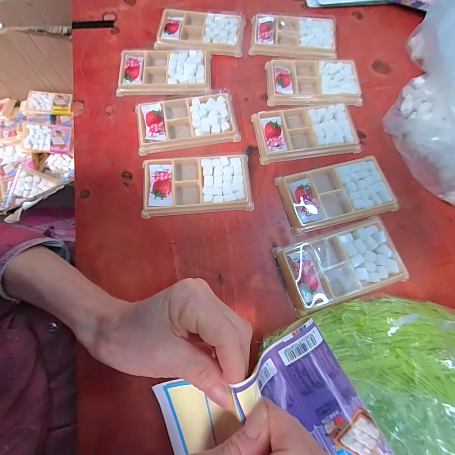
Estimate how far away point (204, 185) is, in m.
0.29
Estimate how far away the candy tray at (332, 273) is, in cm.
27.3
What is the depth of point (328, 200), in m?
0.29
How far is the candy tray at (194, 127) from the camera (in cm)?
32.6
